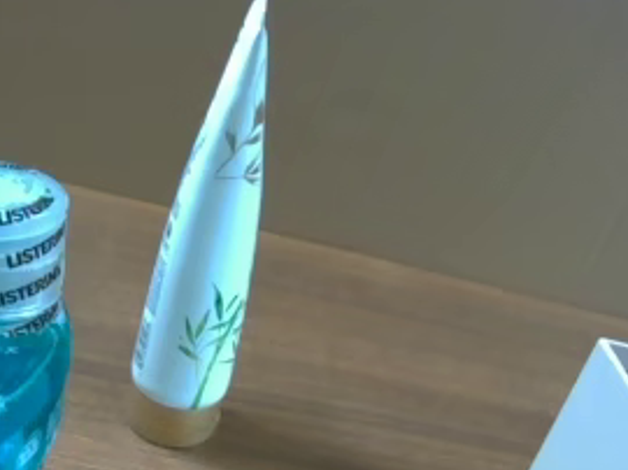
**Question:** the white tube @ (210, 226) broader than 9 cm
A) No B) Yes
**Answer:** A) No

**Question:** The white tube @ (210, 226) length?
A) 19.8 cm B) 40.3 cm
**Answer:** A) 19.8 cm

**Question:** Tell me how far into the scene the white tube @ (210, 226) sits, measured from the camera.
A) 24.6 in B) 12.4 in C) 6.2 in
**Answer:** B) 12.4 in

